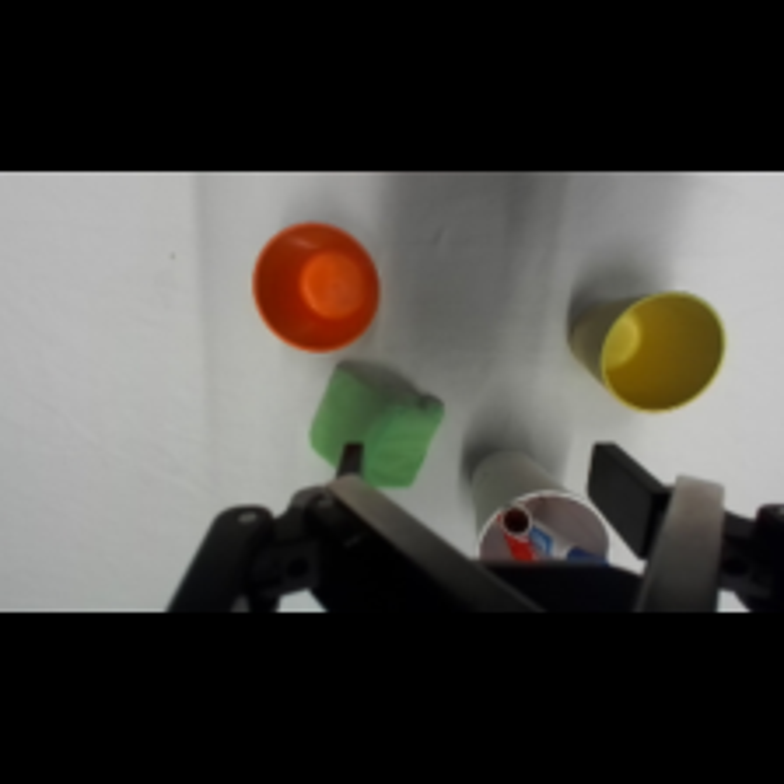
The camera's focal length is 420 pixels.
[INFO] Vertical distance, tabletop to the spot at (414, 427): 1 inch
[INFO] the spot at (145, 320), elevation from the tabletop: 0 inches
